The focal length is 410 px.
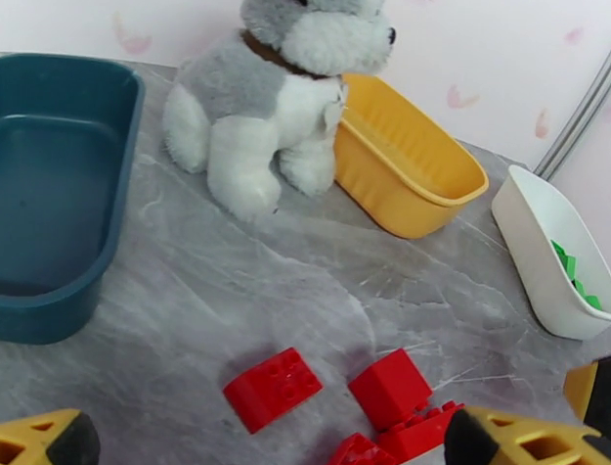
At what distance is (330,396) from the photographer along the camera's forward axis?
0.811ft

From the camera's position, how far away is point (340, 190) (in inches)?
15.95

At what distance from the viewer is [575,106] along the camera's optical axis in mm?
647

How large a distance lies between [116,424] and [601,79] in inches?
35.06

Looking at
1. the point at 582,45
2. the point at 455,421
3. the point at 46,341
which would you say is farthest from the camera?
the point at 582,45

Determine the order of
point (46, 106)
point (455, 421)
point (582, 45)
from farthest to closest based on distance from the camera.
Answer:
point (582, 45) → point (46, 106) → point (455, 421)

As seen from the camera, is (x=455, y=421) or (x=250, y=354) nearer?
(x=455, y=421)

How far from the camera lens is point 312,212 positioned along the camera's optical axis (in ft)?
1.20

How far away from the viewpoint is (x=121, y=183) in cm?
21.1

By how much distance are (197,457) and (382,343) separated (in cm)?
15.9

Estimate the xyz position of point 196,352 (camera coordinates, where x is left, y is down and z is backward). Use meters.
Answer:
(0.064, 0.072, -0.233)

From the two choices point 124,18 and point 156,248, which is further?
point 124,18

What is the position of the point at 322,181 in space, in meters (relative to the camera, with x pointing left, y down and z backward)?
(-0.015, -0.046, -0.370)

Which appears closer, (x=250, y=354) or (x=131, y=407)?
(x=131, y=407)

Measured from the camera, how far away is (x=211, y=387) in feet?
0.73

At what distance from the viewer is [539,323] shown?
1.289ft

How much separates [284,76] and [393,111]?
0.26 meters

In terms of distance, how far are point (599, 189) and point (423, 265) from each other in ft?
1.77

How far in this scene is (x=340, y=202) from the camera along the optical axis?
1.285 ft

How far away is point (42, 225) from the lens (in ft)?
0.79

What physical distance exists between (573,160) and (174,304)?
79.4cm

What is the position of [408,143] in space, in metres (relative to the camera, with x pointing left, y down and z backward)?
(-0.128, -0.110, -0.491)

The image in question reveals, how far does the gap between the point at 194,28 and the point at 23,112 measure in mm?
229
